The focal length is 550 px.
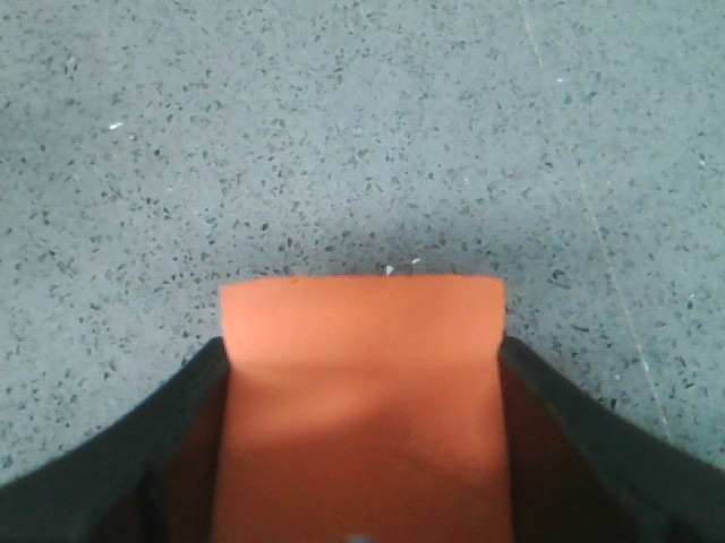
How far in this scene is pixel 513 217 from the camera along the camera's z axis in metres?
0.19

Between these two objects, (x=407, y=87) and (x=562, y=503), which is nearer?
(x=562, y=503)

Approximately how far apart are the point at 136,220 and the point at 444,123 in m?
0.11

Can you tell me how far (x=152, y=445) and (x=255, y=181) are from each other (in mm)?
120

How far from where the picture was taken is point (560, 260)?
0.18 metres

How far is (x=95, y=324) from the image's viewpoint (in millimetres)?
166

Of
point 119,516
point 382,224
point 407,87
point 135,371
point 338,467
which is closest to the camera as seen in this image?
point 119,516

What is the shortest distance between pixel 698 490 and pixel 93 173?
7.19 inches

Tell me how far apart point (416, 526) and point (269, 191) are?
0.12 meters

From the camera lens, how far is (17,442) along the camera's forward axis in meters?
0.15

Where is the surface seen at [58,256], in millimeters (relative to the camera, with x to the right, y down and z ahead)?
(-95, 3, 174)

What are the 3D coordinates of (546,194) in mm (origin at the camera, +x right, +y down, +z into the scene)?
(62, -18, 189)

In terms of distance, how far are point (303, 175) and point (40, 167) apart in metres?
0.09

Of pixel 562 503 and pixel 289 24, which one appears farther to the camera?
pixel 289 24

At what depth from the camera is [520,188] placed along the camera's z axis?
0.623 feet

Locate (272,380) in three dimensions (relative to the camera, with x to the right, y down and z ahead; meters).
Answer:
(-0.017, 0.025, 0.104)

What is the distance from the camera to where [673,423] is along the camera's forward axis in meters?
0.16

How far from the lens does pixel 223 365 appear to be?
10.3 centimetres

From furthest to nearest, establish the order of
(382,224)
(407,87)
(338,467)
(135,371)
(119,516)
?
(407,87) > (382,224) > (135,371) > (338,467) > (119,516)

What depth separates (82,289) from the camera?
0.17m

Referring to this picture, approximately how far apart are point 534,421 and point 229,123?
0.14 m

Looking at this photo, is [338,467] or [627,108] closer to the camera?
[338,467]

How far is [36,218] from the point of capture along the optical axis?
178mm
